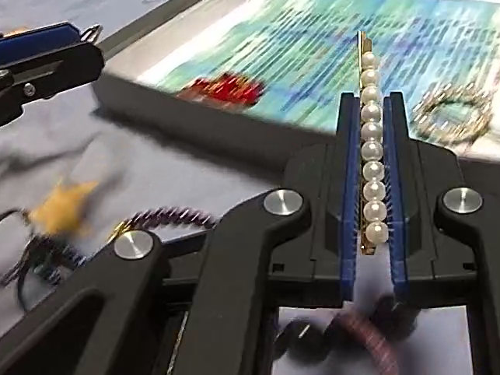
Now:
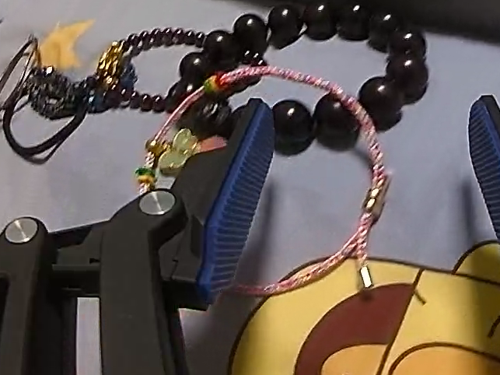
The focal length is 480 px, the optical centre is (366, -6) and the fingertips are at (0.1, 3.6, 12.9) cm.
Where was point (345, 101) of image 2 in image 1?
[357, 331]
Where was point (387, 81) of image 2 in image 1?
[401, 299]
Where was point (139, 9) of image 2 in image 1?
[144, 176]
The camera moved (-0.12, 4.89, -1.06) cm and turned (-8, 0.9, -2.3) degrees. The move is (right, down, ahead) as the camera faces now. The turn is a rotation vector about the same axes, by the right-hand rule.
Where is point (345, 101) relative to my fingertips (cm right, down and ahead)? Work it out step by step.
Match in image 1: (357, 331)
Lens distortion: too large to triangulate
Depth ≈ 14.1 cm
Right of the camera = (x - centre x) · depth / focal length = (345 - 366) · 14.1 / 480 = -0.6 cm
Down from the camera = (y - centre y) · depth / focal length = (101 - (-6)) · 14.1 / 480 = 3.1 cm
From the fingertips = (right, down, depth) - fingertips = (-0.6, 3.1, 14.1) - (0.1, 3.6, 12.9) = (-0.7, -0.5, 1.2) cm
Between the fingers? maybe
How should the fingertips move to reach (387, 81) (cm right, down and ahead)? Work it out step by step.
Match in image 1: (401, 299)
Lens distortion: too large to triangulate
Depth ≈ 15.0 cm
Right of the camera = (x - centre x) · depth / focal length = (387 - 366) · 15.0 / 480 = 0.7 cm
Down from the camera = (y - centre y) · depth / focal length = (81 - (-6)) · 15.0 / 480 = 2.7 cm
From the fingertips = (right, down, depth) - fingertips = (0.7, 2.7, 15.0) - (0.1, 3.6, 12.9) = (0.6, -0.9, 2.1) cm
Between the fingers? no
